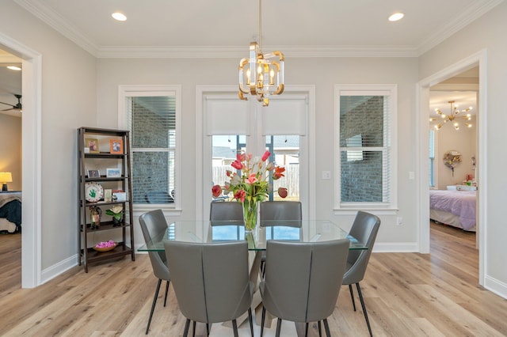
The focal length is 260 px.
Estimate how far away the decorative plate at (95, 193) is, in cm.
325.4
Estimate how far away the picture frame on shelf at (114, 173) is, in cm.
345.1
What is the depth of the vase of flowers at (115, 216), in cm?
341.0
